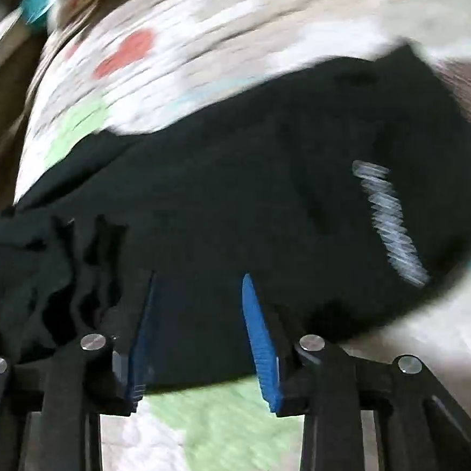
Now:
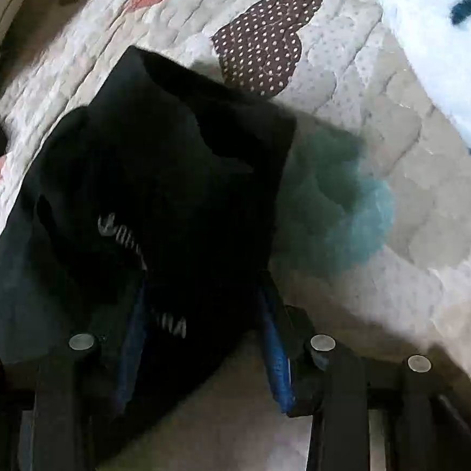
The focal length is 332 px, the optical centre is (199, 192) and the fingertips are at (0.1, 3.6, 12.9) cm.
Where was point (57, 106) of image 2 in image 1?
[247, 23]
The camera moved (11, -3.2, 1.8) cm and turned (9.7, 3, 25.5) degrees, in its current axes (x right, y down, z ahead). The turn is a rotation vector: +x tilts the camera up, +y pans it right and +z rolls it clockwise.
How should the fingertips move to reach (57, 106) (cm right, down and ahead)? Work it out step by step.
Match in image 1: (247, 23)
Lens distortion: too large to triangulate
Estimated depth ≈ 30.8 cm
Right of the camera ≈ -14.5 cm
Down from the camera ≈ -8.7 cm
From the fingertips = (right, down, depth) - fingertips = (-14.5, -8.7, 30.8) - (0.1, 3.6, 12.9) = (-14.6, -12.3, 17.9) cm
Between the fingers? no
